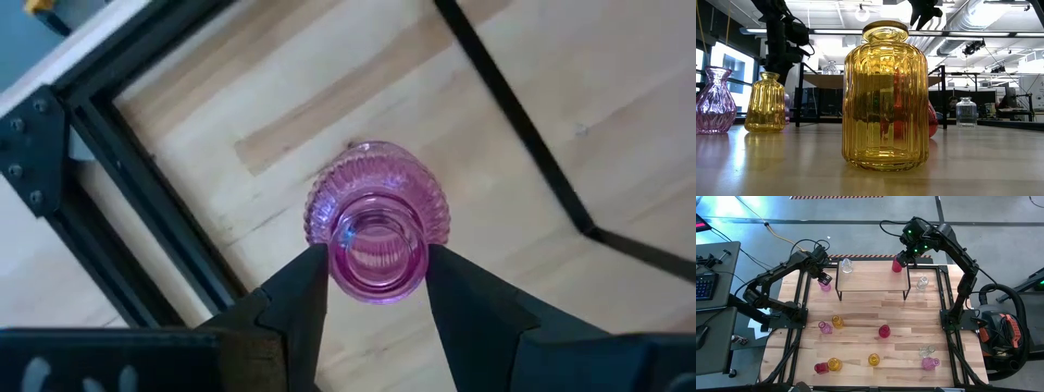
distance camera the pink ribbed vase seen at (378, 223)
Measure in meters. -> 0.10
